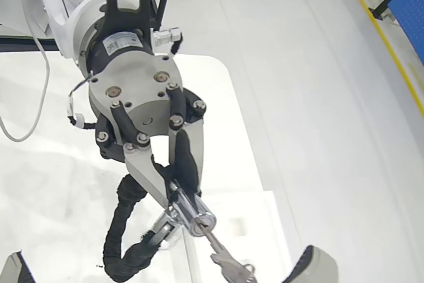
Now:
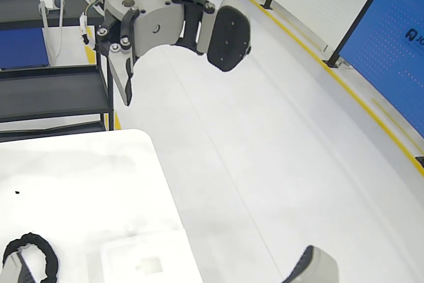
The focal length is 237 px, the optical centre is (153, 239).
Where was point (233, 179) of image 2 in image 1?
[266, 130]
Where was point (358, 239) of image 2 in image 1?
[371, 210]
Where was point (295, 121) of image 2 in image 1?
[335, 73]
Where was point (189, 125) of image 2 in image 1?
[225, 58]
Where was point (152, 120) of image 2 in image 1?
[185, 45]
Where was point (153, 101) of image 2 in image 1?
[188, 20]
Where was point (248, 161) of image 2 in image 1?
[284, 112]
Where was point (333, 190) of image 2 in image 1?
[358, 157]
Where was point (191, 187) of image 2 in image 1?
hidden
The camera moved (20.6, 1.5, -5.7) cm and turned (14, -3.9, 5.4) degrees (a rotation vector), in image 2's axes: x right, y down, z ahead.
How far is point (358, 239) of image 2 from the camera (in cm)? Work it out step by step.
Match in image 1: (371, 210)
Lens distortion: too large to triangulate
Estimated depth ≈ 139.8 cm
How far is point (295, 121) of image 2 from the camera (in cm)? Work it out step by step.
Match in image 1: (335, 73)
Lens distortion: too large to triangulate
Estimated depth ≈ 183.2 cm
